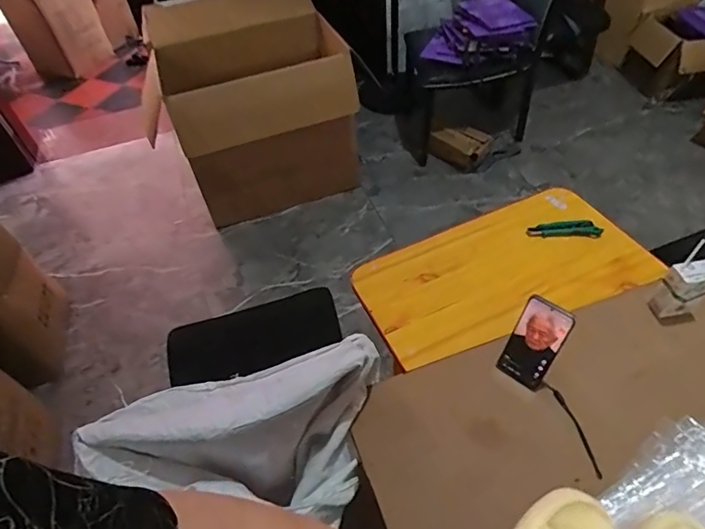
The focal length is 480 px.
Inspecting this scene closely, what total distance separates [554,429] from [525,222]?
0.497 m

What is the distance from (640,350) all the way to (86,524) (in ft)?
2.938

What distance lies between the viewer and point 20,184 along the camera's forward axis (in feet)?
7.967

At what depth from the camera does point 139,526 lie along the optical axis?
0.288 m

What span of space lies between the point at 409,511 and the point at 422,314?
0.361 meters

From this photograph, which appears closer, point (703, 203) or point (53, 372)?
point (53, 372)

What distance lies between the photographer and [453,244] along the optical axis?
1.085 m

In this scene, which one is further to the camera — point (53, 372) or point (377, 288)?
point (53, 372)

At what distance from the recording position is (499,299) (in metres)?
0.973

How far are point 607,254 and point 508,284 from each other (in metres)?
0.235

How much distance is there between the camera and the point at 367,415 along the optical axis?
2.657ft

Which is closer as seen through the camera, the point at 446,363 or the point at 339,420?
the point at 339,420

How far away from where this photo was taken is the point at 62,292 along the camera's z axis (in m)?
1.976

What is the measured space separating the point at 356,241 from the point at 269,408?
148.9cm

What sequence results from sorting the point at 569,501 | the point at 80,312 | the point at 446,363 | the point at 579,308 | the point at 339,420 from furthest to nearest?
the point at 80,312, the point at 579,308, the point at 446,363, the point at 339,420, the point at 569,501

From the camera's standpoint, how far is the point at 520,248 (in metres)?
1.053

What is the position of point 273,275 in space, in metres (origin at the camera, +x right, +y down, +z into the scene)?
(-0.325, 0.044, 1.946)

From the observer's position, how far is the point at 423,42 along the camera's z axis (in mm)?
2009

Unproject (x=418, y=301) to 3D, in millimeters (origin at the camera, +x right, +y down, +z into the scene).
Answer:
(137, 78, 985)

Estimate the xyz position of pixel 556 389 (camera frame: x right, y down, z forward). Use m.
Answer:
(0.345, 0.210, 0.802)

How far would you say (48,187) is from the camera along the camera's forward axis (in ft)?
7.780

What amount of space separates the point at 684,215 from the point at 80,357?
2552 mm

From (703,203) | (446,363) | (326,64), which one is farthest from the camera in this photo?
(703,203)
